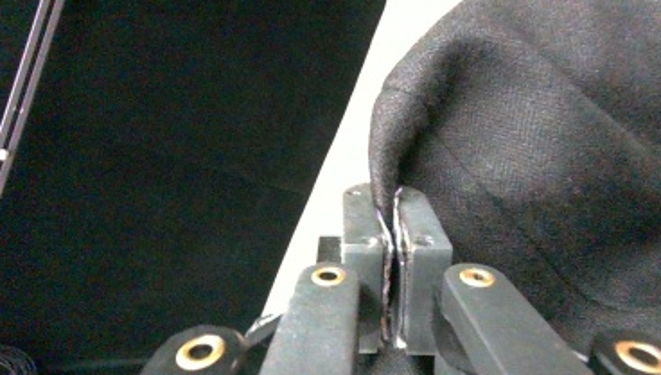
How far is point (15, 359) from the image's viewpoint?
41.96 inches

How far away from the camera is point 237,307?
56.53 inches

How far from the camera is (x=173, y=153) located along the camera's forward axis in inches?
42.74

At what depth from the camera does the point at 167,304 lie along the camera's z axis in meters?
1.289

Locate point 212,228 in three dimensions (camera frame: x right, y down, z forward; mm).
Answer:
(-370, 131, 1243)

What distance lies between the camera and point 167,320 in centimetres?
131.8

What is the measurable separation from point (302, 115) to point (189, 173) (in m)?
0.377

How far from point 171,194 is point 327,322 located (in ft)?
3.813

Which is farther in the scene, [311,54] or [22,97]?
[311,54]

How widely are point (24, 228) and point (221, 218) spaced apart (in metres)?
0.488

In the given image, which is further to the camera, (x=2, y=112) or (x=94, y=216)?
(x=94, y=216)

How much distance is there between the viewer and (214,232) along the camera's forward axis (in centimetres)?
125.2

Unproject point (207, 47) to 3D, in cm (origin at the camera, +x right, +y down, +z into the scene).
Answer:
(-31.7, -36.2, 102.1)

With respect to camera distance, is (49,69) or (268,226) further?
(268,226)

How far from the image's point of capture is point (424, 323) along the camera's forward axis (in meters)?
0.082

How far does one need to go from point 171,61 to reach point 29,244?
1.917 ft

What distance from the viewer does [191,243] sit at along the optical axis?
48.34 inches
